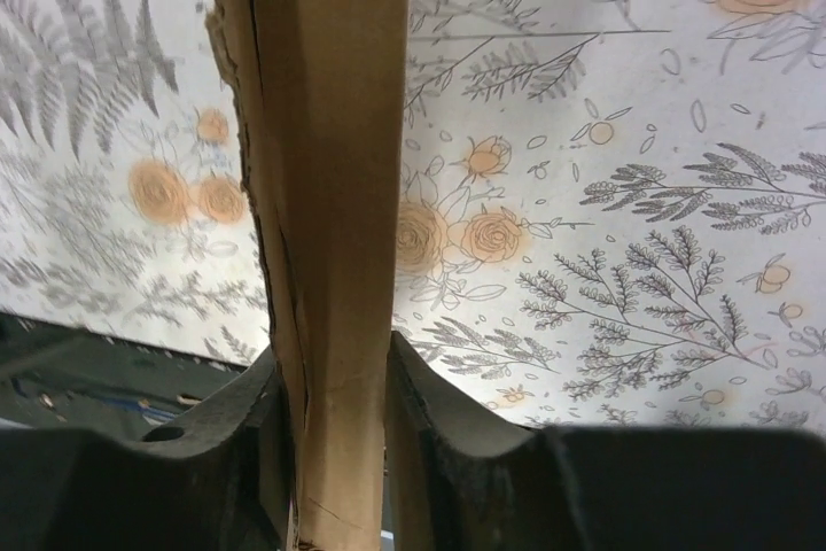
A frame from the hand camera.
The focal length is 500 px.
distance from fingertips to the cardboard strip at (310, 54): 3 inches
